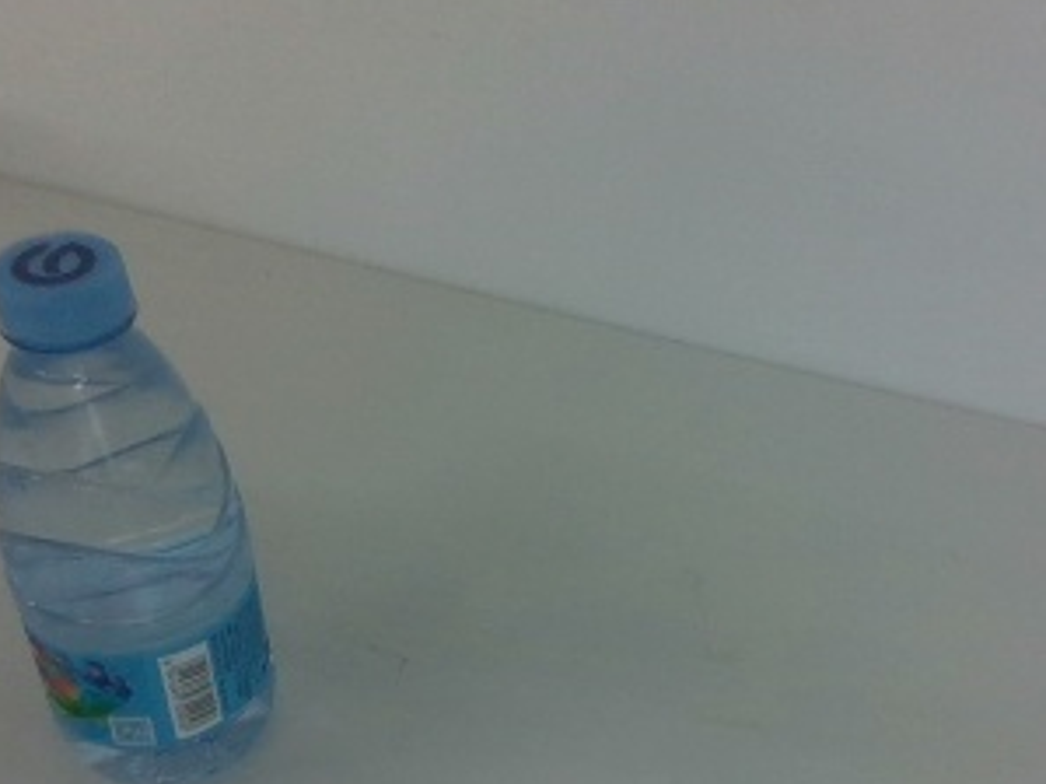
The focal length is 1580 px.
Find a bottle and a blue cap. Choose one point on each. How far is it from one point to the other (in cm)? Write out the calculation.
Bottle: at (127, 551), depth ≈ 41.5 cm
Blue cap: at (64, 302), depth ≈ 37.3 cm
Gap across the image ≈ 5.7 cm
Depth gap = 41.5 − 37.3 = 4.2 cm
Distance = √(gap across the image² + depth gap²) = √(5.7² + 4.2²) = 7.1 cm
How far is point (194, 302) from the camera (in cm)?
67.1
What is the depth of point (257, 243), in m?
0.707
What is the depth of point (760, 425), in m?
0.619
